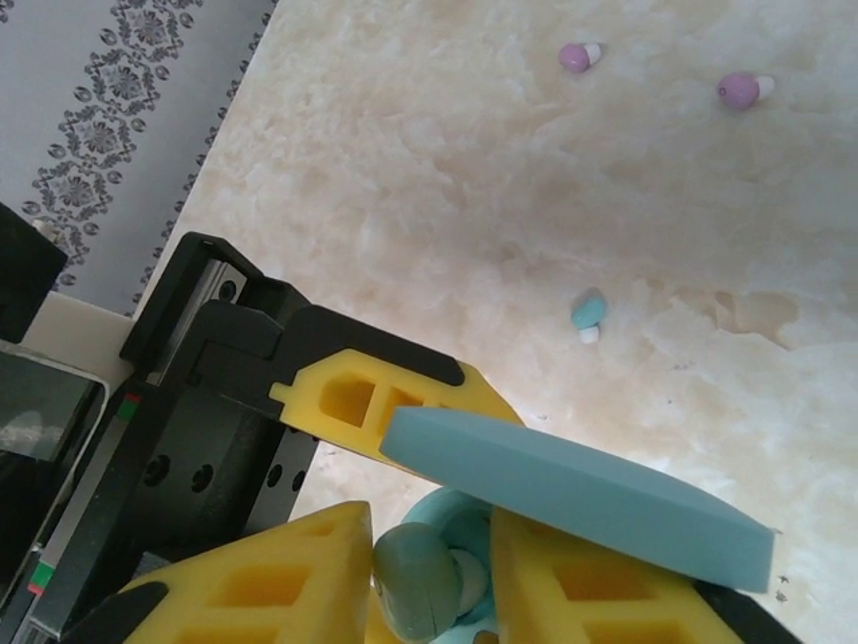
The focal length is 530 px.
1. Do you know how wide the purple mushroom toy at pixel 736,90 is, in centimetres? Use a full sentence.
The breadth of the purple mushroom toy at pixel 736,90 is about 1.9 cm.
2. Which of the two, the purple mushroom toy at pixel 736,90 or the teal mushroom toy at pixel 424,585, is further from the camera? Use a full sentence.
From the camera's viewpoint, the farther of the purple mushroom toy at pixel 736,90 and the teal mushroom toy at pixel 424,585 is the purple mushroom toy.
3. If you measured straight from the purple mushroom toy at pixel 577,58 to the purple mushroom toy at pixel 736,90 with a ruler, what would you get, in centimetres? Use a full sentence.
The 3D distance between the purple mushroom toy at pixel 577,58 and the purple mushroom toy at pixel 736,90 comes to 10.2 cm.
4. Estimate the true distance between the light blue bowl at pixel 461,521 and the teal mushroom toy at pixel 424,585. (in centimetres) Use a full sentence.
The real-world distance between the light blue bowl at pixel 461,521 and the teal mushroom toy at pixel 424,585 is approximately 1.7 cm.
